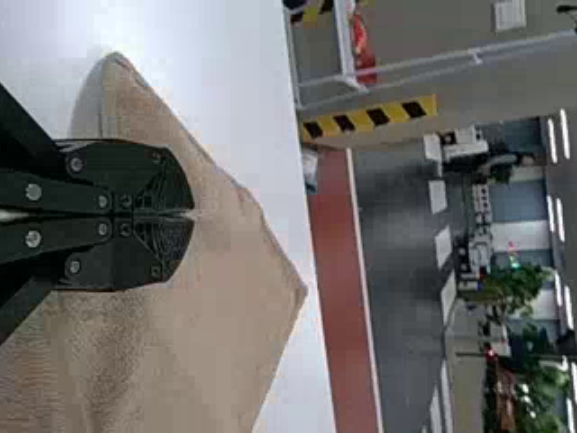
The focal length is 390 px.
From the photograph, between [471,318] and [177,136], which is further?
[471,318]

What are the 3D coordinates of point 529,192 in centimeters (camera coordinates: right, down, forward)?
(773.1, -78.1, 1182.1)

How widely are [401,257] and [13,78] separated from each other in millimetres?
4302

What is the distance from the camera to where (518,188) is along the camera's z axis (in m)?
11.96

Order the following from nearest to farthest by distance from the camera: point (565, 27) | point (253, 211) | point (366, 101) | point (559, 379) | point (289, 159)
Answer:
point (253, 211), point (289, 159), point (565, 27), point (366, 101), point (559, 379)

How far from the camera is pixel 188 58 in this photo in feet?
1.19

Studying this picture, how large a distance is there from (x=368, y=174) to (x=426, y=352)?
283.5 centimetres

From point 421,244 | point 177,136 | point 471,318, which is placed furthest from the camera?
point 471,318

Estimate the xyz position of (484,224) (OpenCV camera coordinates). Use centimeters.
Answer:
(654.6, 27.4, 1248.4)

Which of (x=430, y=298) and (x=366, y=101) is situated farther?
(x=430, y=298)

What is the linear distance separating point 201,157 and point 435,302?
241.37 inches

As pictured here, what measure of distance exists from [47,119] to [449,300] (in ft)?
25.88

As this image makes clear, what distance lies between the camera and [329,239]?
2.58 m

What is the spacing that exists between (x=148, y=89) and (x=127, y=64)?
0.02 metres

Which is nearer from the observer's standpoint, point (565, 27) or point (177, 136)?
point (177, 136)

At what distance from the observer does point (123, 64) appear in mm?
294

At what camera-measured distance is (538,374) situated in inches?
434.45

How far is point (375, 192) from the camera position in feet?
11.99

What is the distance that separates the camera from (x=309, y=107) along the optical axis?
2143 mm

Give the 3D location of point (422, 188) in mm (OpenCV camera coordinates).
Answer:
(2070, -429, 5840)

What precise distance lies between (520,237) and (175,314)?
1399.1 cm

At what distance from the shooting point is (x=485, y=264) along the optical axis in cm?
860.4

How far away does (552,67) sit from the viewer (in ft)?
5.16
